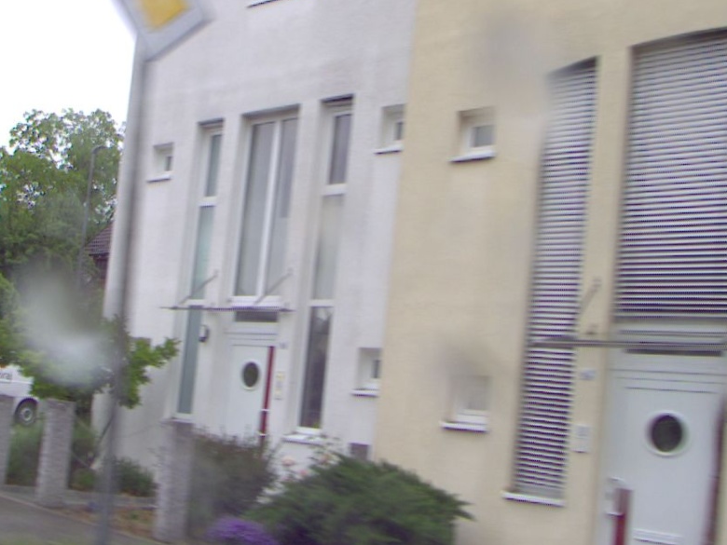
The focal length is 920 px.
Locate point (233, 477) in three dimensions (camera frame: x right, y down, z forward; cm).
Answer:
(-127, 191, 874)

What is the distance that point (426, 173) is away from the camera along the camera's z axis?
32.6ft

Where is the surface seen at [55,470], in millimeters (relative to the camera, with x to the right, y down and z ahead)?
(-2912, 1788, 8283)

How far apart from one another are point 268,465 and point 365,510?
85.4 inches

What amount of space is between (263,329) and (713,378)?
5.53 meters

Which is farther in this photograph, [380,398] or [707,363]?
[380,398]

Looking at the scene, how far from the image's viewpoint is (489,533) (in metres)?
8.79

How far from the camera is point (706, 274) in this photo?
8329mm

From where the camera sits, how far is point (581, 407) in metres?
8.57

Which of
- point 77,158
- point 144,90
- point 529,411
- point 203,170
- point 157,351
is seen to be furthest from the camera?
point 77,158

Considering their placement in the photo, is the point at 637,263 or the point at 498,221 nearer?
the point at 637,263

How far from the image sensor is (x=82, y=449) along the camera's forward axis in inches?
386

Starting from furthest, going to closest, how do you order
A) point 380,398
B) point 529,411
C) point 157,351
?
1. point 157,351
2. point 380,398
3. point 529,411

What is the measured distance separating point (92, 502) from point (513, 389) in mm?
4782

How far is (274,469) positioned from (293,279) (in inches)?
109

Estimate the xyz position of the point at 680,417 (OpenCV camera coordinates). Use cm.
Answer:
(269, 122, 829)

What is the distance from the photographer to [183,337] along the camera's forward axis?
40.9 ft

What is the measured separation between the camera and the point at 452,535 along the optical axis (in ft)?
25.6

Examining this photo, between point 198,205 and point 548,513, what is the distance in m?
6.58

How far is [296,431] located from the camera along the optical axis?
11122 millimetres

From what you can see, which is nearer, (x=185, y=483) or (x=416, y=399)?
(x=185, y=483)

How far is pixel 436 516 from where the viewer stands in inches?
301

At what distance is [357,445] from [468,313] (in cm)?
171
